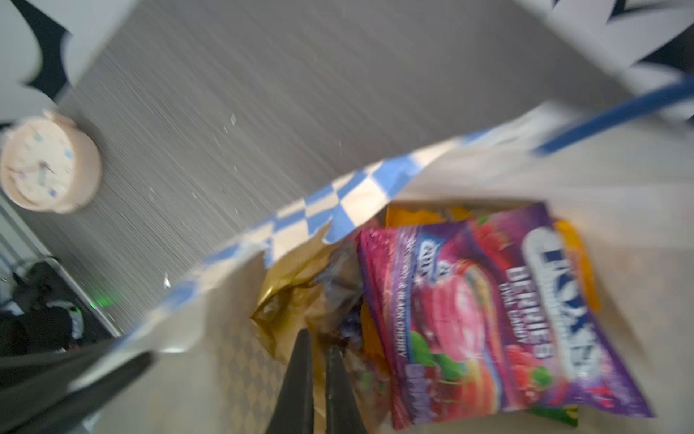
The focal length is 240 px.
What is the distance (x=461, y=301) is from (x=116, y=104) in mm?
522

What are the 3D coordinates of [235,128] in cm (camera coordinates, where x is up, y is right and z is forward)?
(12.3, -14.2, 35.7)

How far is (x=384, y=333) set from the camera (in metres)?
0.18

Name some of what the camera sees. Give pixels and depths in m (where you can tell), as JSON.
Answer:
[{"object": "gold snack packet", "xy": [293, 297]}, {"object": "round clock", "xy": [45, 161], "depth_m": 0.355}]

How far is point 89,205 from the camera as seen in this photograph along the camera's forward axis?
1.232ft

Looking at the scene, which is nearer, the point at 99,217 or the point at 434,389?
the point at 434,389

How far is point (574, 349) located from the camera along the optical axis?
15.3 centimetres

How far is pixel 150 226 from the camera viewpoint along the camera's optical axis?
36.4cm

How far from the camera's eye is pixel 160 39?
374 millimetres

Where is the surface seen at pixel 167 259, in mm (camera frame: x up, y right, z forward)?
(-56, -244, 360)

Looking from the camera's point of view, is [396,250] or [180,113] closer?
[396,250]

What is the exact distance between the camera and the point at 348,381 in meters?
0.07

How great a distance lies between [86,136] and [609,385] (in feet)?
2.07

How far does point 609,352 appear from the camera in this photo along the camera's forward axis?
15.2 cm

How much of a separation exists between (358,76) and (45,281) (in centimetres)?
52.9

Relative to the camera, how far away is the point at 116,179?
37.3 cm

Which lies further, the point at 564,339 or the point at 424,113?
the point at 424,113

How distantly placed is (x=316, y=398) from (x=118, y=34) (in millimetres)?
557
